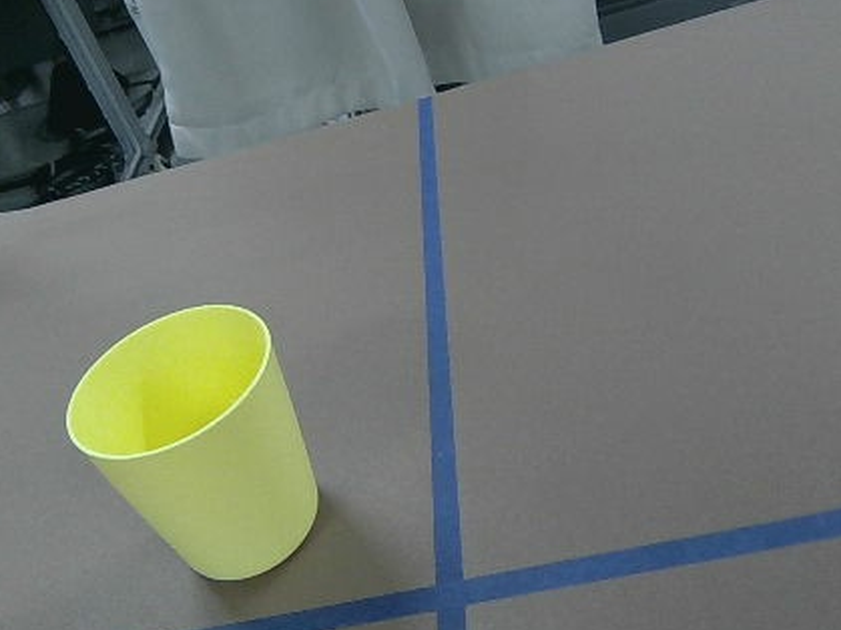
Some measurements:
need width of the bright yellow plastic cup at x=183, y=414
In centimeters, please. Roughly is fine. Maybe 7 cm.
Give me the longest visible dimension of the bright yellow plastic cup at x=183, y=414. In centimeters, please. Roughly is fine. Best guess, 10 cm.
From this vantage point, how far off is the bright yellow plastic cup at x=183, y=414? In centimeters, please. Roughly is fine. I'd estimate 38 cm.
